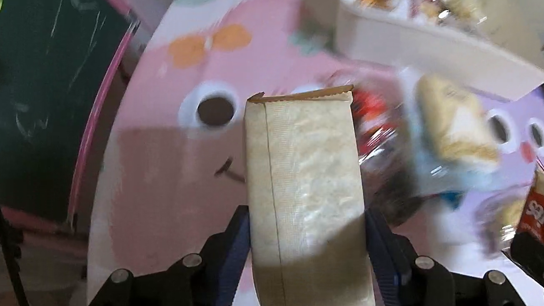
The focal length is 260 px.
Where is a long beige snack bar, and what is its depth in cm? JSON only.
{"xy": [312, 270], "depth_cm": 10.3}
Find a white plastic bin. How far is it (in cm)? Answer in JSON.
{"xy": [368, 33], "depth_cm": 23.9}
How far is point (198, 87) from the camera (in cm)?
25.9
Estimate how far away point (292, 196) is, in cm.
11.0
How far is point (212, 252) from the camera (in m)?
0.079
